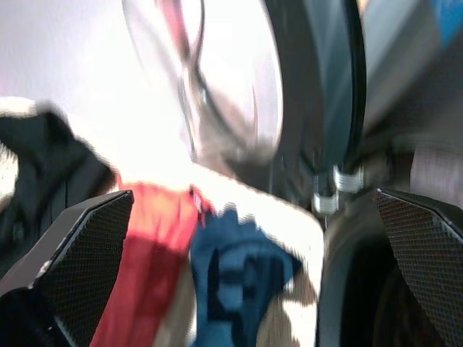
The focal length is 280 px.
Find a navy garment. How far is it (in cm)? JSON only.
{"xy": [239, 275], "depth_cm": 33.7}
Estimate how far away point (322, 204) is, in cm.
30.8
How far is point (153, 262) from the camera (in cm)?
33.4
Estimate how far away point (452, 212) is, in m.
0.076
